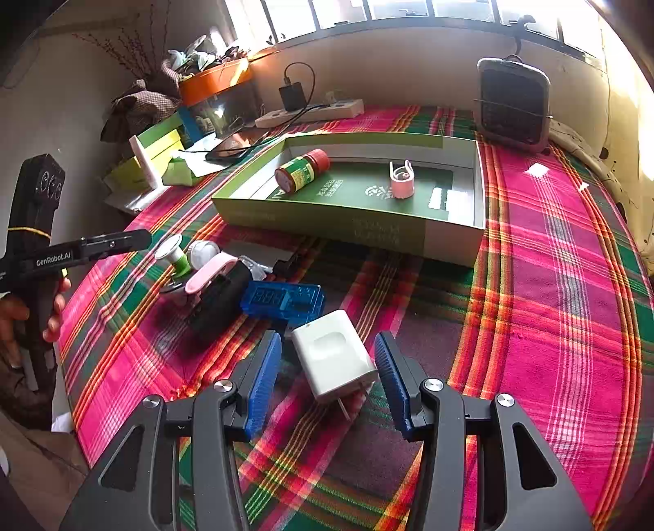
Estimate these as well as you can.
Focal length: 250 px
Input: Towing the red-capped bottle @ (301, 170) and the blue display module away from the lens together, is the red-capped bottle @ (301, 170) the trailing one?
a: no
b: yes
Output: a
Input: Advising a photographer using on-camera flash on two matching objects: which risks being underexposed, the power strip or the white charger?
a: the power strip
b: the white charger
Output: a
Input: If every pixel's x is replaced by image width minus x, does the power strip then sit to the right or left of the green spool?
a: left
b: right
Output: a
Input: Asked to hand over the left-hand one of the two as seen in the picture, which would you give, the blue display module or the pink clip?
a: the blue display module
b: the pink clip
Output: a
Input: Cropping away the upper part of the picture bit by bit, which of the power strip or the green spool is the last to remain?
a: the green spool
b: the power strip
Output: a
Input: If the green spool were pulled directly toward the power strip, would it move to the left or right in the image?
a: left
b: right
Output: b
